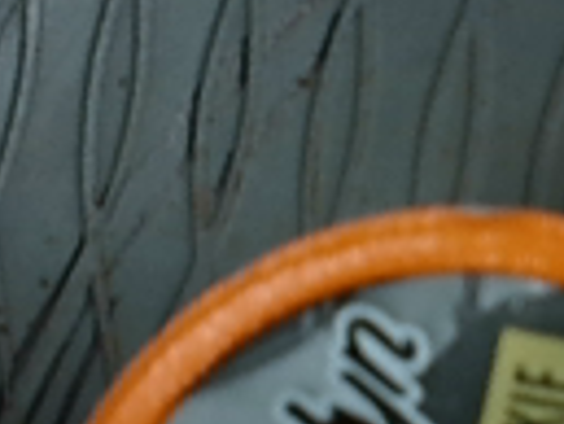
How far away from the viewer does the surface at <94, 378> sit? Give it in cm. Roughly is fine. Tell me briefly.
The z-distance from the camera to the surface at <94, 378> is 12 cm.
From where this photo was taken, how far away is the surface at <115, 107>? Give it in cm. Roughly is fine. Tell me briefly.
The z-distance from the camera to the surface at <115, 107> is 12 cm.
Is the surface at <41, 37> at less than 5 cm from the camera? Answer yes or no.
no
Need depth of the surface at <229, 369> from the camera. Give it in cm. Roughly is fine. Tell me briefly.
The surface at <229, 369> has a depth from the camera of 8 cm.
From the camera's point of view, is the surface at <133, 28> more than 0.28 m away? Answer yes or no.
no
